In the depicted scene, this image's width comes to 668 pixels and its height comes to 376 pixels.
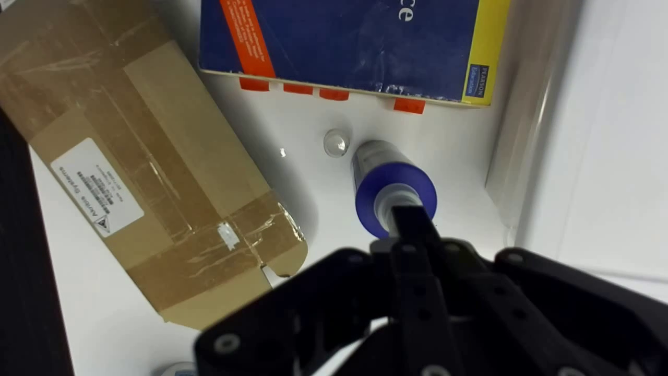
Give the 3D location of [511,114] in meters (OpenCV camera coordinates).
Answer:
(0.154, -0.066, 0.338)

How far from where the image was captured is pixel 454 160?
1.204 feet

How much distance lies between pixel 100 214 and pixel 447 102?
0.30 m

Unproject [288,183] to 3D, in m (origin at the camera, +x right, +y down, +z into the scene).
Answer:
(-0.046, -0.006, 0.364)

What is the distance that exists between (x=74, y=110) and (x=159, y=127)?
6.8cm

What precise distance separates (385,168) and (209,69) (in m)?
0.17

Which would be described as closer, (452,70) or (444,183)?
(452,70)

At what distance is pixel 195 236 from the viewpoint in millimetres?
321

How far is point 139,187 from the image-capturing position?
311 mm

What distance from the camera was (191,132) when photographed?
0.30 m

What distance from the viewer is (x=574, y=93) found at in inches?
9.56

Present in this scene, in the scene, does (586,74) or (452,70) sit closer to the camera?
(586,74)

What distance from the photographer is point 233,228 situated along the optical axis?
0.32m

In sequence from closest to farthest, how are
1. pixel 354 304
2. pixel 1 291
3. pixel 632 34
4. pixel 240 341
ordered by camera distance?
1. pixel 240 341
2. pixel 354 304
3. pixel 632 34
4. pixel 1 291

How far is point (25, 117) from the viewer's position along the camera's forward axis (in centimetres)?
30.4

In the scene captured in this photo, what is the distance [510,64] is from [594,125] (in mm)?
126

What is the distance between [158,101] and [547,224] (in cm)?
29.4

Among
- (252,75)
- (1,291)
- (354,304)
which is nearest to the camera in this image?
(354,304)

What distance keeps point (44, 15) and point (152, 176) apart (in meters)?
0.14

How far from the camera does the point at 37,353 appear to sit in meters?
1.22

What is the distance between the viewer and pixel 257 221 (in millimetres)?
318

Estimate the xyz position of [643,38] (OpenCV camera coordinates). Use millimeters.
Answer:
(189, -93, 237)

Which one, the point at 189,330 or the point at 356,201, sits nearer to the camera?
the point at 356,201
